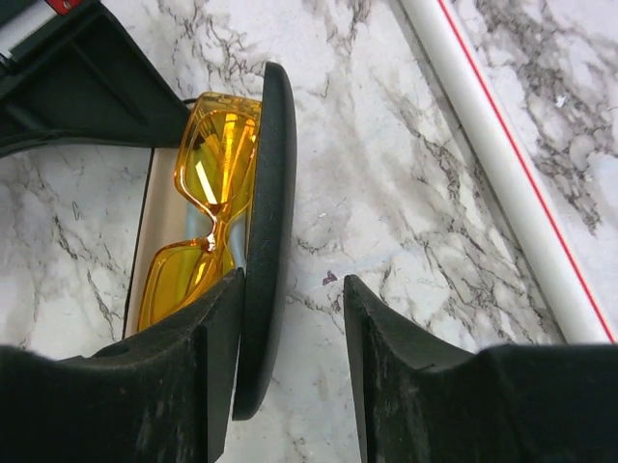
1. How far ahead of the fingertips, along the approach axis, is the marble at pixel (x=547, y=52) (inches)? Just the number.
7.1
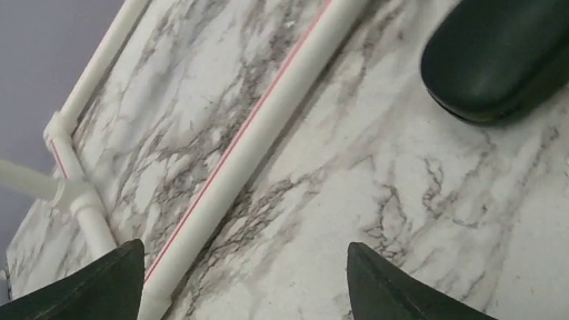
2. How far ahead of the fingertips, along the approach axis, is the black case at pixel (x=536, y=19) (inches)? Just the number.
3.9
